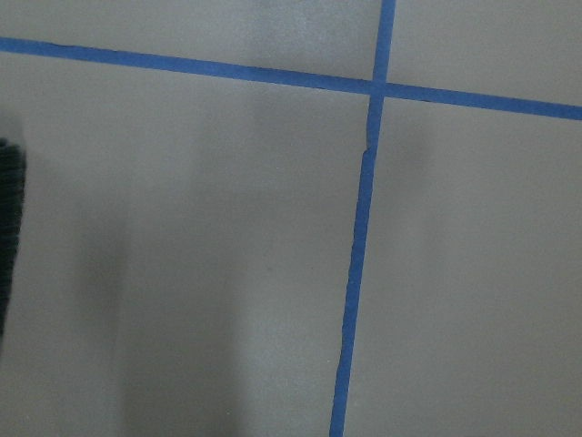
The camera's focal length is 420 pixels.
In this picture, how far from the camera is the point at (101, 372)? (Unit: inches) I'd estimate 12.0 in.
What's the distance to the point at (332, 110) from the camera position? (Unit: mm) About 303 mm.
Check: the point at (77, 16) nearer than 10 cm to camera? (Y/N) N
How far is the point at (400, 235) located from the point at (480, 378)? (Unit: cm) Around 12.3 cm.
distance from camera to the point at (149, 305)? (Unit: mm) 305 mm or so.
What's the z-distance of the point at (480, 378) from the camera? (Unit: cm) I'd estimate 31.3 cm.
